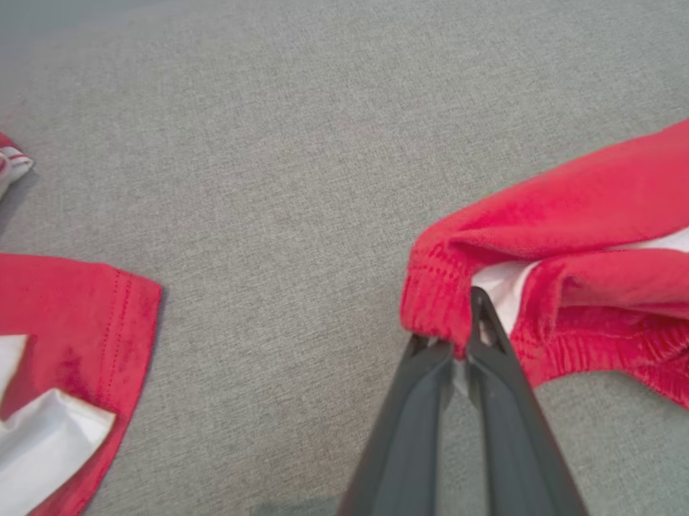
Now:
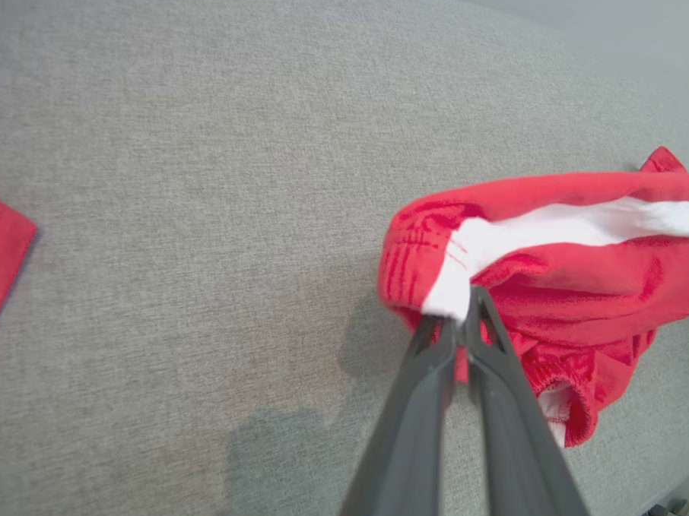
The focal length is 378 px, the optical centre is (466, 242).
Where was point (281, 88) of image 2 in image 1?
[342, 95]
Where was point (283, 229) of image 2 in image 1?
[371, 240]
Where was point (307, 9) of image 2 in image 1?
[351, 6]
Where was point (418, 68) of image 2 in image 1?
[476, 25]
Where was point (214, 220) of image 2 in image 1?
[306, 246]
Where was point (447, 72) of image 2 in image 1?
[510, 19]
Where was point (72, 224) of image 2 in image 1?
[190, 277]
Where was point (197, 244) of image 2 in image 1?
[296, 272]
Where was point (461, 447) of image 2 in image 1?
[612, 448]
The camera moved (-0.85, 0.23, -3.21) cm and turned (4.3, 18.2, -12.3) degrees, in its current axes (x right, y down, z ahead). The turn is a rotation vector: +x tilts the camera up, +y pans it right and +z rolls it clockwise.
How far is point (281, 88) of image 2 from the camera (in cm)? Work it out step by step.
Same point in image 1: (342, 95)
Lens distortion: small
Without the rotation = (342, 95) rotated by (-4.3, -18.2, 12.3) degrees = (235, 67)
Parallax in x = 235 − 281 = -46 px
Pixels from centre = 235 − 466 = -231 px
Depth = (focal length × move right − pixels from centre × move ahead) ÷ parallax = (378 × (-0.85) − (-231) × (-3.21)) ÷ (-46) = (-321.3 − 741.51) ÷ (-46) = -1062.81 ÷ (-46) = 23.1 cm
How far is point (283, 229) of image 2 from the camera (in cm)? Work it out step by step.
Same point in image 1: (371, 240)
Lens distortion: small
Without the rotation = (371, 240) rotated by (-4.3, -18.2, 12.3) degrees = (228, 233)
Parallax in x = 228 − 283 = -55 px
Pixels from centre = 228 − 466 = -238 px
Depth = (focal length × move right − pixels from centre × move ahead) ÷ parallax = (378 × (-0.85) − (-238) × (-3.21)) ÷ (-55) = (-321.3 − 763.98) ÷ (-55) = -1085.28 ÷ (-55) = 19.7 cm
